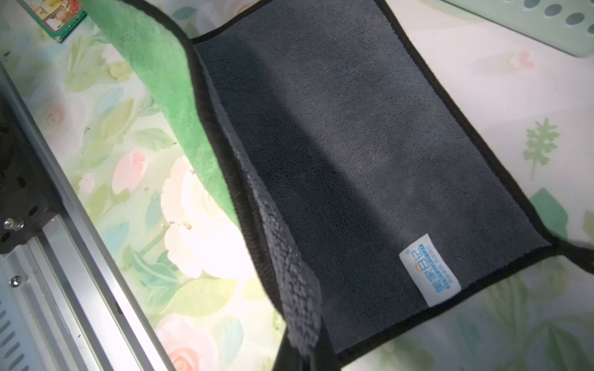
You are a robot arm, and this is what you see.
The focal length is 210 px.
how much behind the surface at x=395, y=319 is the surface at x=153, y=167
(in millimeters) Answer in JSON. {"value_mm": 47}
The surface at x=94, y=76 — depth in millimeters? Answer in JSON. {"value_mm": 227}
Which is nearer to us in this shot, the surface at x=111, y=187 or the white label at x=428, y=270? Answer in JSON. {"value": "white label at x=428, y=270"}
what depth is the surface at x=464, y=175 at
(in millimeters) Answer in JSON. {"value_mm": 161}
From this vantage point, how far off is the surface at x=221, y=344 in millimeters? Answer in JSON. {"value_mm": 167}
depth from camera for the surface at x=334, y=200
(in millimeters) Answer in JSON. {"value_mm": 171}
Could you tell me how far apart the white label at x=428, y=270 and the surface at x=395, y=319 really are in millimeters? Answer in JSON. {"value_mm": 41}
